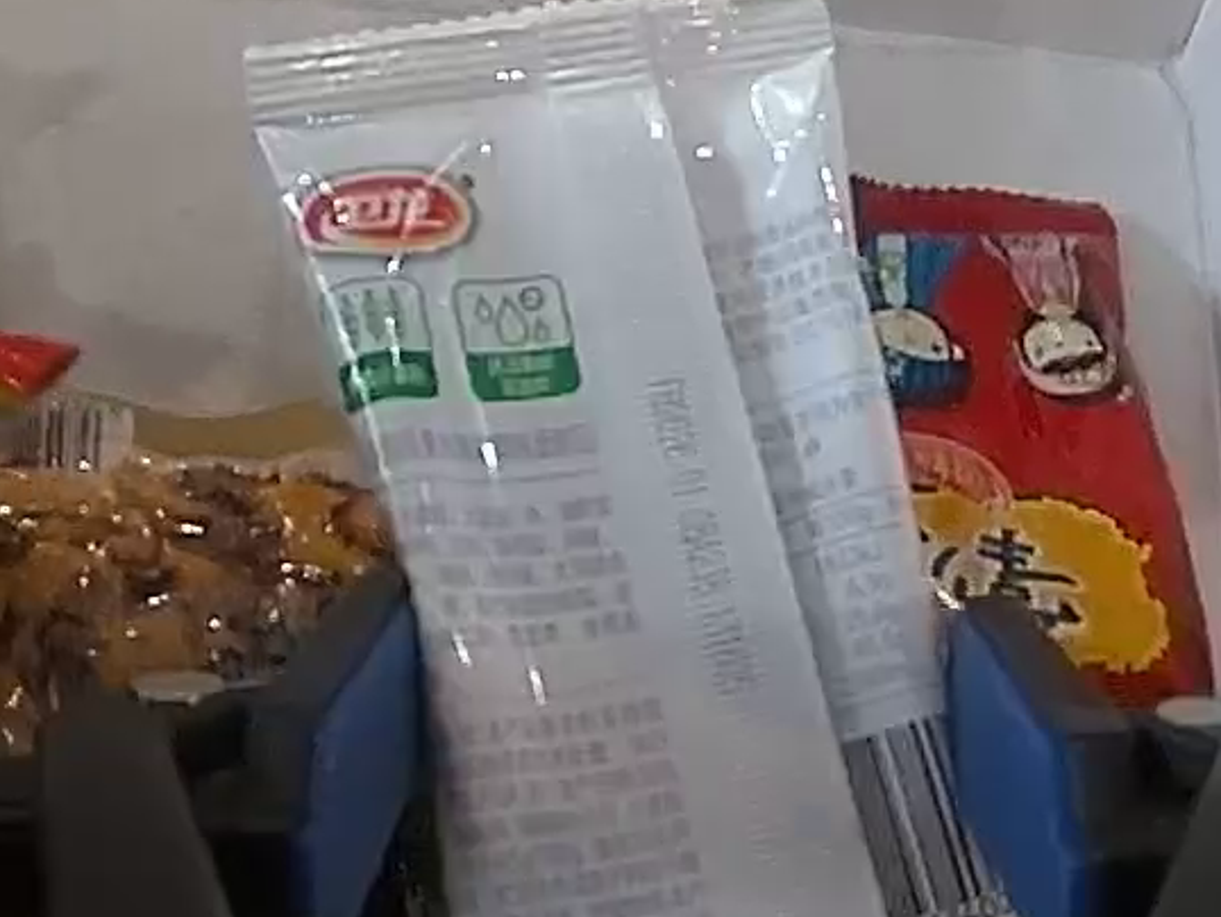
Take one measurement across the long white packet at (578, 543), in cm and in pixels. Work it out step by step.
True size ≈ 3.0 cm
Edges: (414, 584), (767, 497)
Size in pixels = √((767 - 414)² + (584 - 497)²) = 364 px
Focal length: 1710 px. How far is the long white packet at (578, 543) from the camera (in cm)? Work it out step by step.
Depth = focal length × true size / size in pixels = 1710 × 3.0 / 364 = 14.1 cm
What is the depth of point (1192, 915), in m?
0.073
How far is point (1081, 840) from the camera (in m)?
0.093
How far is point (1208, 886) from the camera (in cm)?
7.6
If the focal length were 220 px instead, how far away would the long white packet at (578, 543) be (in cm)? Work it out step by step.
Depth = focal length × true size / size in pixels = 220 × 3.0 / 364 = 1.8 cm
